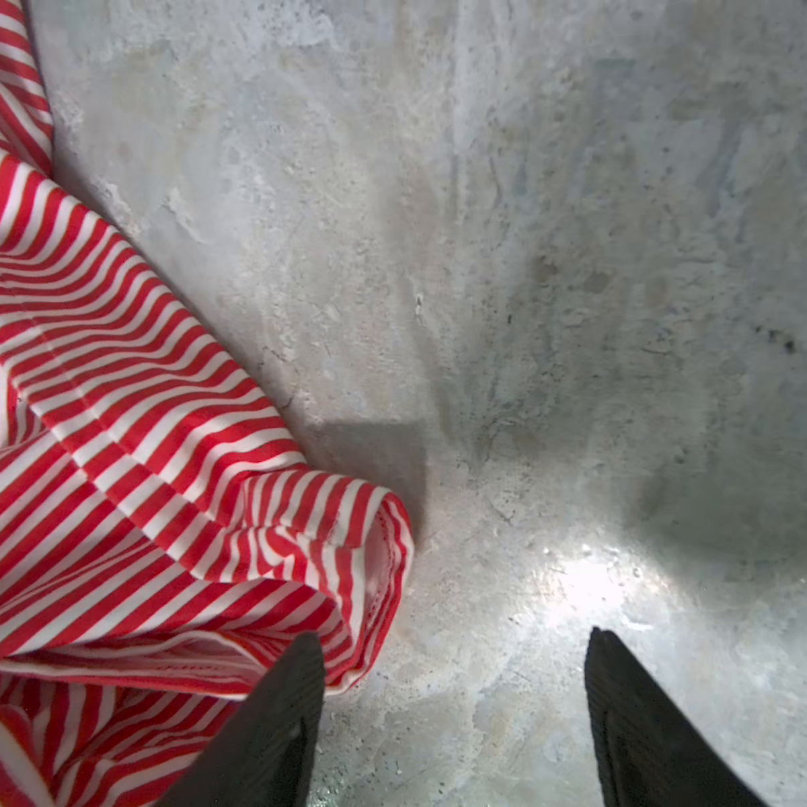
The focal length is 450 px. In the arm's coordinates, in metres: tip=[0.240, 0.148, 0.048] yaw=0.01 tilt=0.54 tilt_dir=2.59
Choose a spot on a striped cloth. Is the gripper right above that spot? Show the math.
Striped cloth: at (113, 545)
Spot straight below the gripper: (512, 556)
Gap right in the image ~ -0.127 m
Gap up in the image ~ -0.008 m (measured parallel to the ground, though from here the point appears above the landing spot)
Image right, in the arm's axes = (cos(yaw), sin(yaw)) = (cos(0.01), sin(0.01)) = (1.000, 0.010)
Image up, in the arm's axes = (-sin(yaw), cos(yaw)) = (-0.010, 1.000)
Move = gap right * image right + gap up * image up = -0.127 * (1.000, 0.010) + (-0.008) * (-0.010, 1.000) = (-0.127, -0.009) m
Target = tip + move = (0.240, 0.148) + (-0.127, -0.009) = (0.113, 0.139) m
Length of the move = sqrt((-0.127)**2 + (-0.009)**2) = 0.127 m
Lined up (within 0.02 m)? 0.127 >= 0.02, so no
